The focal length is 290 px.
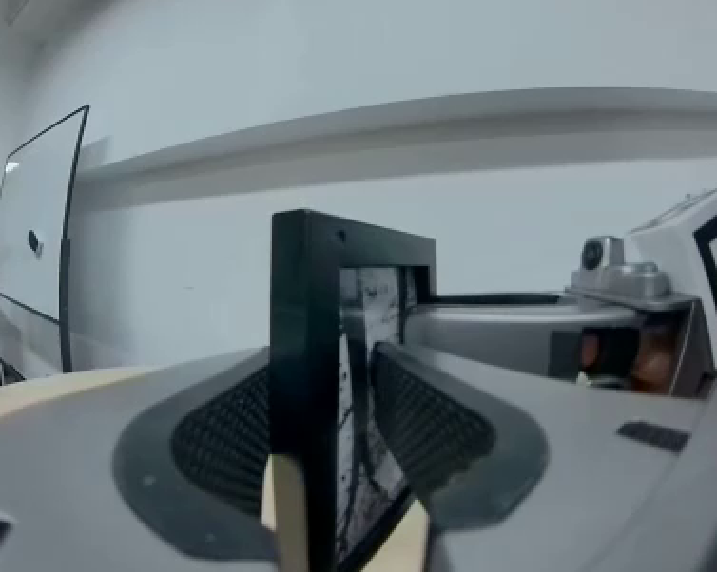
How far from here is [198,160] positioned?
3.034 feet

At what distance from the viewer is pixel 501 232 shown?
0.76m

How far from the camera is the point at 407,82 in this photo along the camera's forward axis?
0.63 metres

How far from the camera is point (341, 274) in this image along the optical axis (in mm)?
106

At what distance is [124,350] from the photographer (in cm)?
107.9

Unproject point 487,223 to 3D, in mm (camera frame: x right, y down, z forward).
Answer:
(366, -163, 767)

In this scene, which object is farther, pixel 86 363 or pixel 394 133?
pixel 86 363

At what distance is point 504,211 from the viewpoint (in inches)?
29.75

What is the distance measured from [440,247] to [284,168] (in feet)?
1.83

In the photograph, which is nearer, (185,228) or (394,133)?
(394,133)

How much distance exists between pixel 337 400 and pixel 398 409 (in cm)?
2.3

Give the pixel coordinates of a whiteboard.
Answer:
[37,236]

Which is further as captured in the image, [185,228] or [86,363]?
[86,363]

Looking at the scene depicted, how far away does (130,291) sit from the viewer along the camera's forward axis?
41.31 inches

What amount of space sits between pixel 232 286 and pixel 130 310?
0.59 meters

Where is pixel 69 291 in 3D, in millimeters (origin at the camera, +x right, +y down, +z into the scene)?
(-1574, 137, 1169)

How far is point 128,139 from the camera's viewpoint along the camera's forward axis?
82.8cm

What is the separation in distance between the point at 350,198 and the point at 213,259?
0.54m
